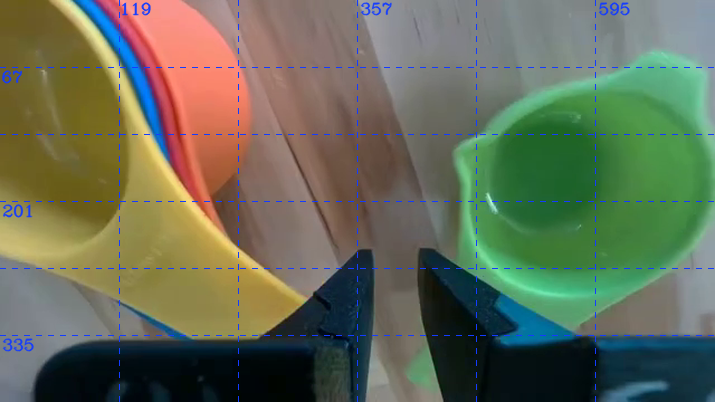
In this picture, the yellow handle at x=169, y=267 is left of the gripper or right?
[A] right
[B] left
[B] left

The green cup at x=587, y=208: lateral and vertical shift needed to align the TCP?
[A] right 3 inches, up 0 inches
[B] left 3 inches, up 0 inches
[A] right 3 inches, up 0 inches

